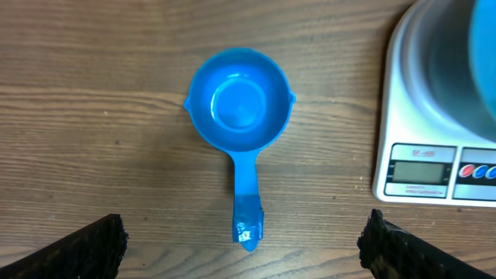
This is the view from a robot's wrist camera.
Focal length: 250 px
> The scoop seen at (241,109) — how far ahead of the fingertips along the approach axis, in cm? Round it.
Roughly 17 cm
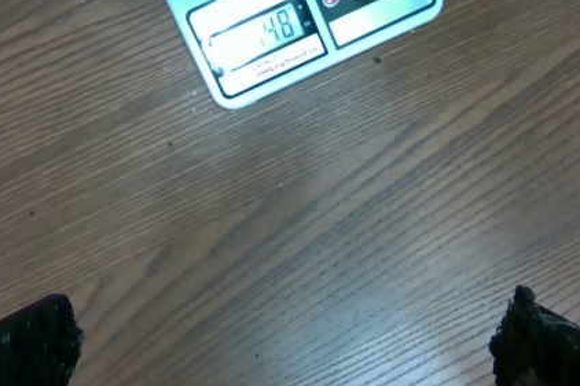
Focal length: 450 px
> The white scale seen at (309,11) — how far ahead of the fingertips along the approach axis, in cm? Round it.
Roughly 21 cm
